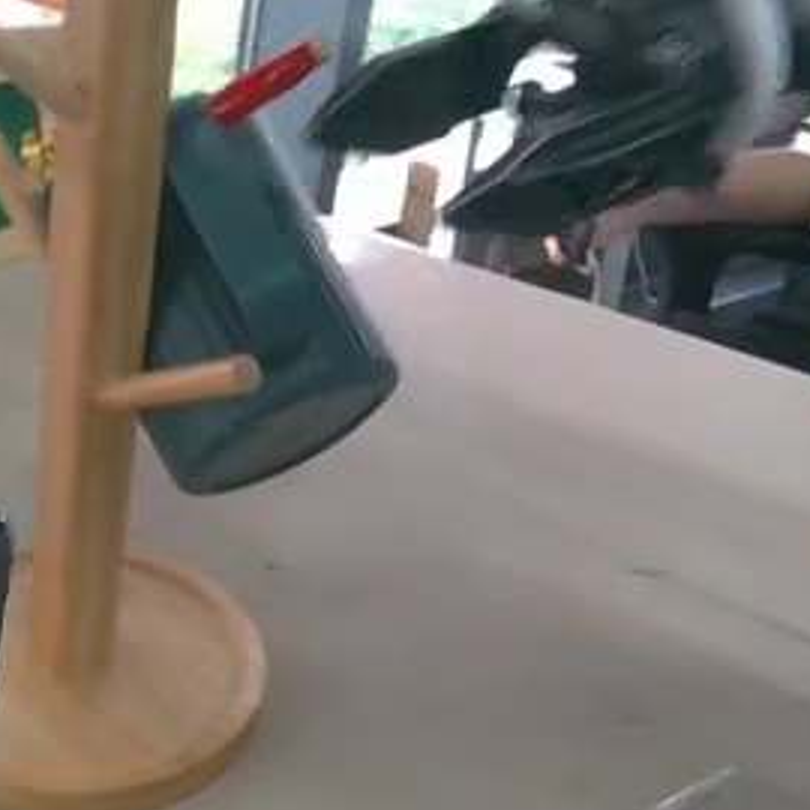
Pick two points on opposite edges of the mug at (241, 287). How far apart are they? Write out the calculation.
Physical span ≈ 10.5 cm
Edges: (190, 94), (289, 468)
Apparent span = sqrt((289 - 190)^2 + (468 - 94)^2) = 387 px
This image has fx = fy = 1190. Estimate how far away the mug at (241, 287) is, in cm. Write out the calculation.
Distance from the camera = focal length * physical span / apparent span = 1190 * 10.5 / 387 = 32.3 cm
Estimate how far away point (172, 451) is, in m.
0.328
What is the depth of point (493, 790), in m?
0.356
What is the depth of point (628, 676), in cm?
41.6
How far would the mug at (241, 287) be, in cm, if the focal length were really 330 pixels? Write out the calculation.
Distance from the camera = focal length * physical span / apparent span = 330 * 10.5 / 387 = 9.0 cm
